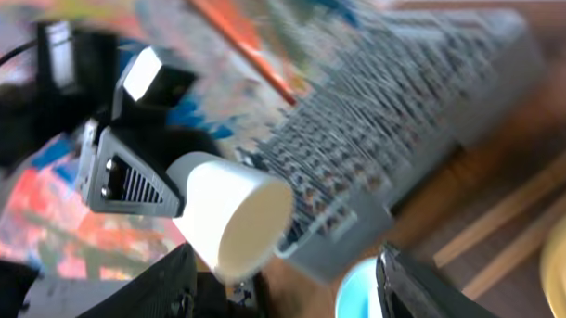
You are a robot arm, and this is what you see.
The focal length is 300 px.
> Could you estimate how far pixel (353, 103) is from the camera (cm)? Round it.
About 70 cm.
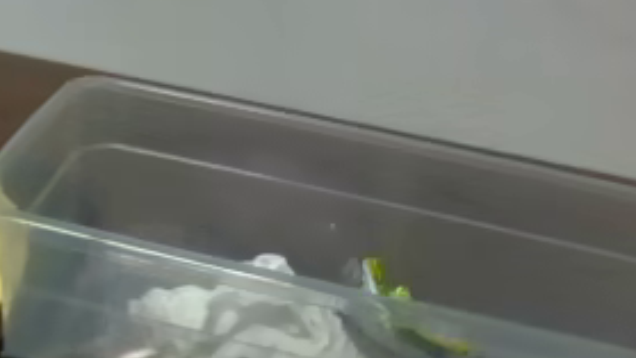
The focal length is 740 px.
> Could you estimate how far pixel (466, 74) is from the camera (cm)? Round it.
About 60 cm.
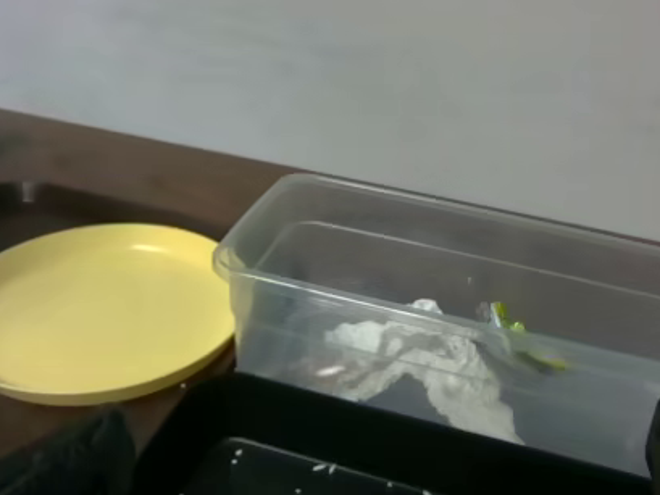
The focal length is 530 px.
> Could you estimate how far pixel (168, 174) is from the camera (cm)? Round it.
About 59 cm.
